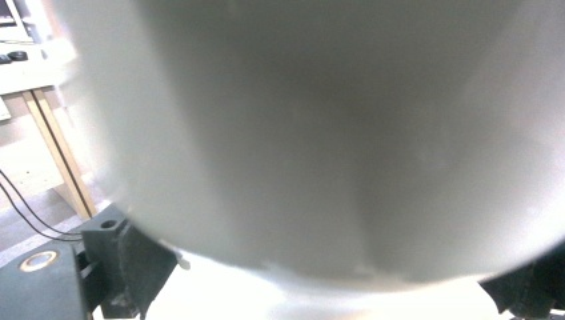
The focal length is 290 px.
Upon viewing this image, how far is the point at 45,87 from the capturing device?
1.113 meters

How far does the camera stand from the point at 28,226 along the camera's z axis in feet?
4.551

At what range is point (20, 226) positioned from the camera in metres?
1.382

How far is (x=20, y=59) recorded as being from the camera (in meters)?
1.120

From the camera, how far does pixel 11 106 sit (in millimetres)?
1063

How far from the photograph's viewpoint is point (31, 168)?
3.859 feet

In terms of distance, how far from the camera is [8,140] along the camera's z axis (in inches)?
42.94

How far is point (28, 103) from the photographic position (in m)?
1.084

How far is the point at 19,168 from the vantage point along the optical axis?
1149 millimetres
